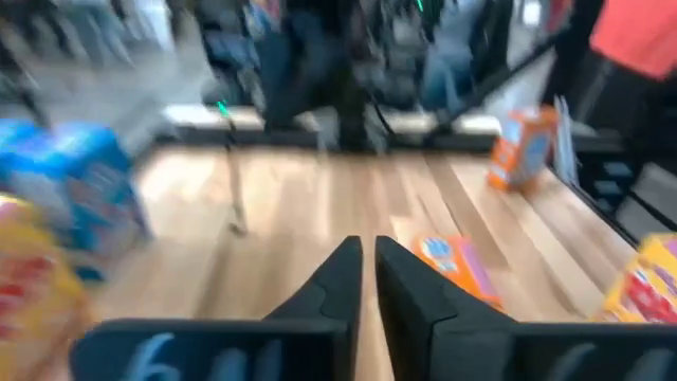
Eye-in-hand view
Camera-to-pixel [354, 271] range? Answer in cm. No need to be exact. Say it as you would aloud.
eight centimetres
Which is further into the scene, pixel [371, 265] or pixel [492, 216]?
pixel [492, 216]
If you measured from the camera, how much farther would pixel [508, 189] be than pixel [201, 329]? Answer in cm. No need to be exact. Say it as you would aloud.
fifty-three centimetres
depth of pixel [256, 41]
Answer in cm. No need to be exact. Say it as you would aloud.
twenty-six centimetres
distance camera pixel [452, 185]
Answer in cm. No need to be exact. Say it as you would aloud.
fifty-seven centimetres
